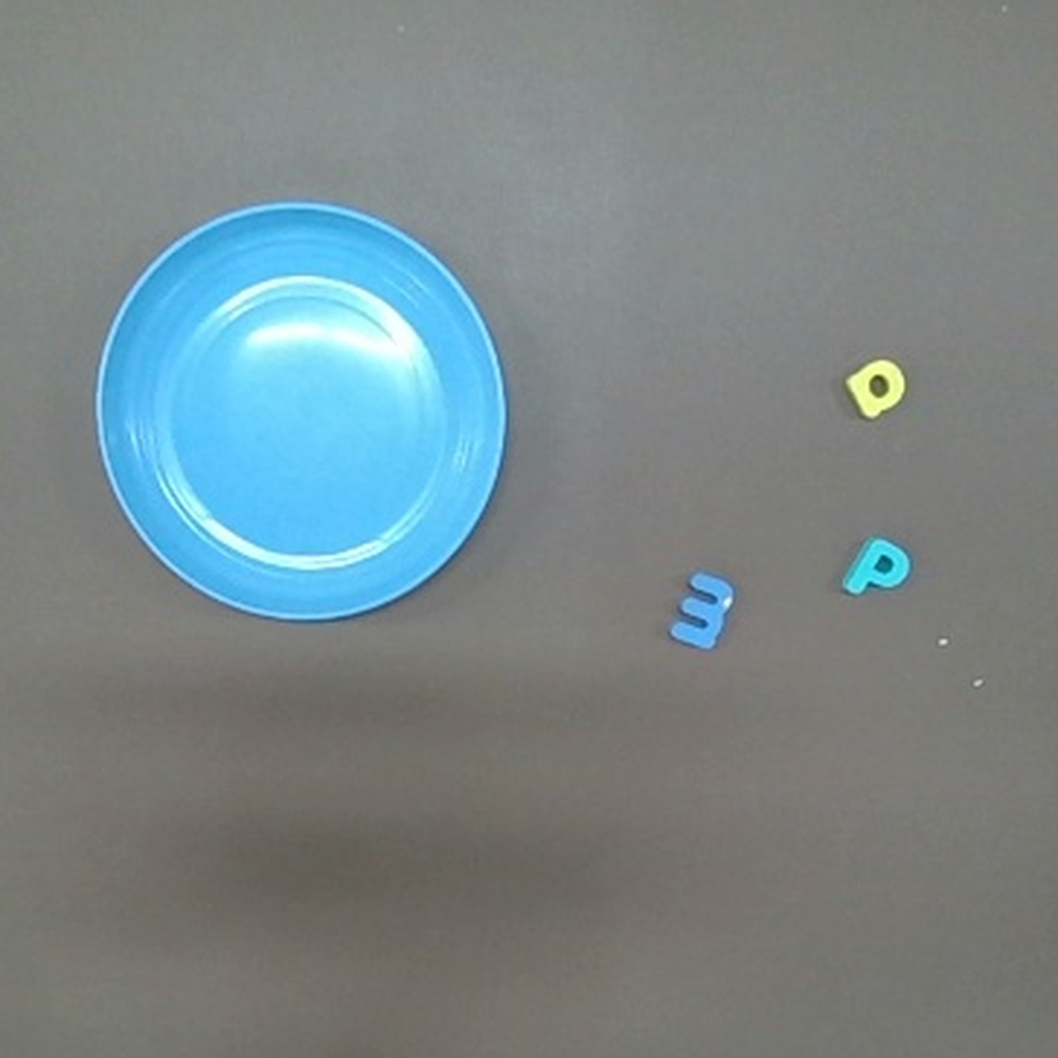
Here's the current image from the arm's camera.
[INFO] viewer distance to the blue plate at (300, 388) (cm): 56.2
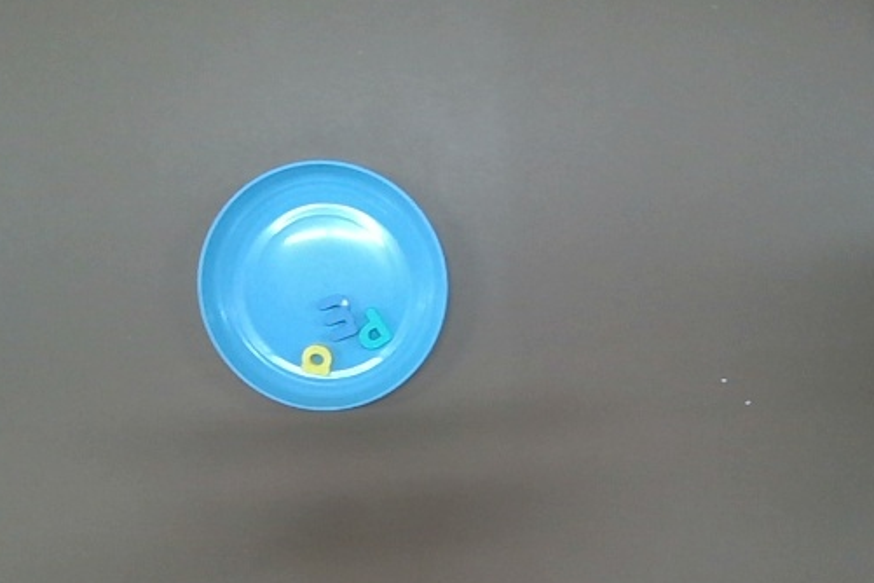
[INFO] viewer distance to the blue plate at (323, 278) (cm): 55.7
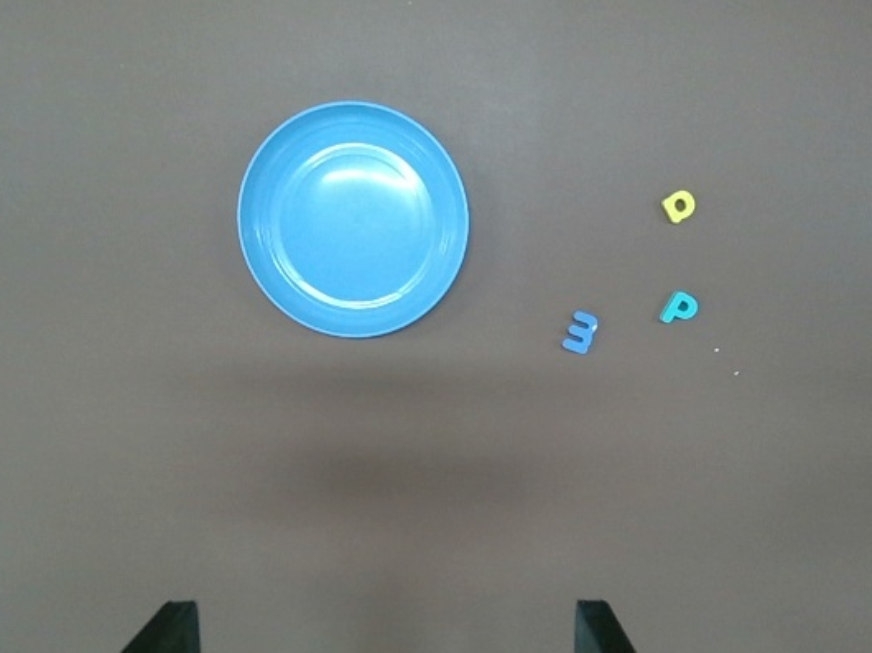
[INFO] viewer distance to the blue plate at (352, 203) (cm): 56.1
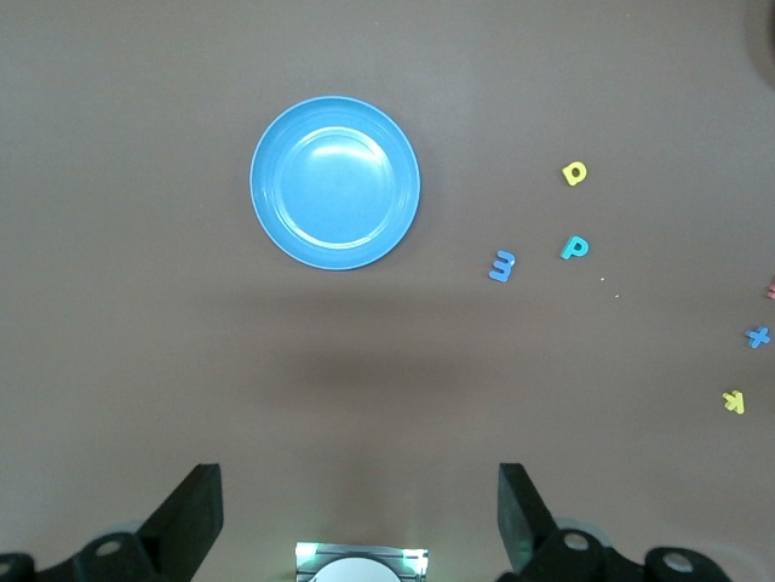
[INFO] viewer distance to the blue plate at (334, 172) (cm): 56.2
